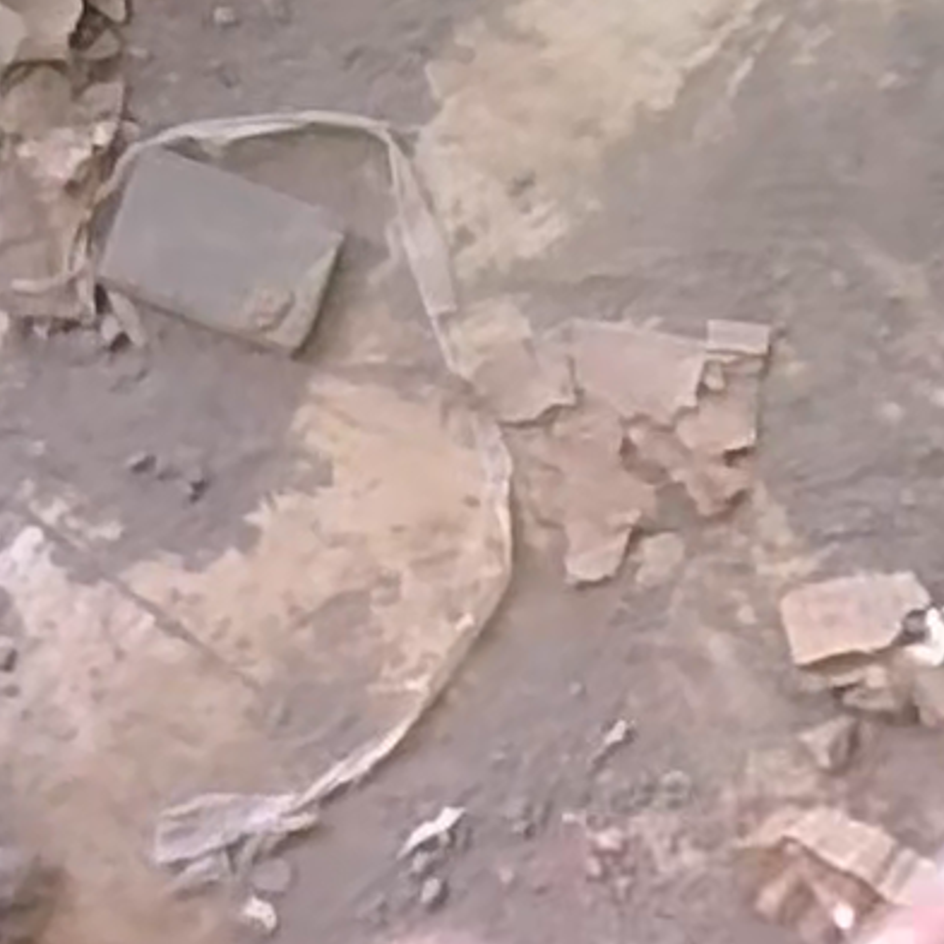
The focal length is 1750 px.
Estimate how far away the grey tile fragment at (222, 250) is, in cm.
64.9
